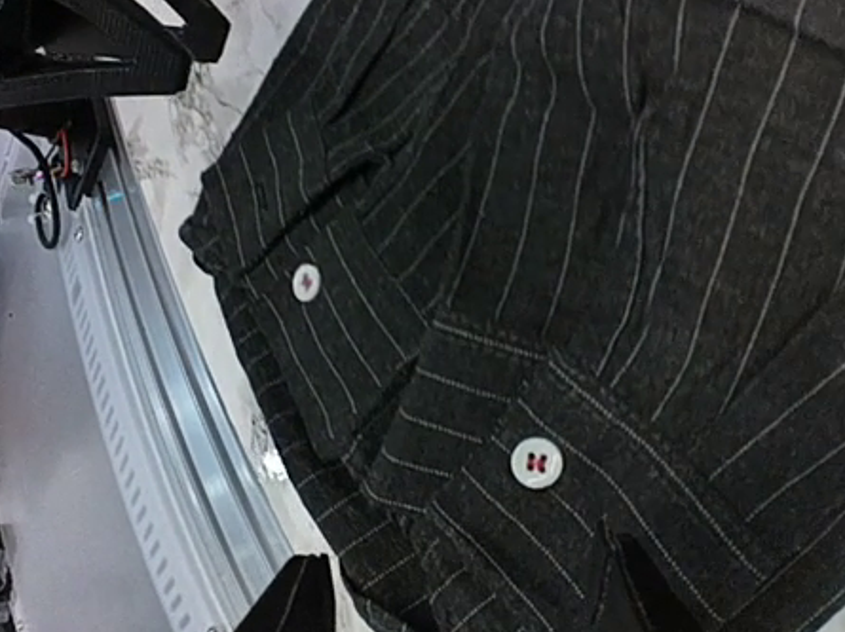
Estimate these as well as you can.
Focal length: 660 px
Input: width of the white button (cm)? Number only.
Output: 1.2
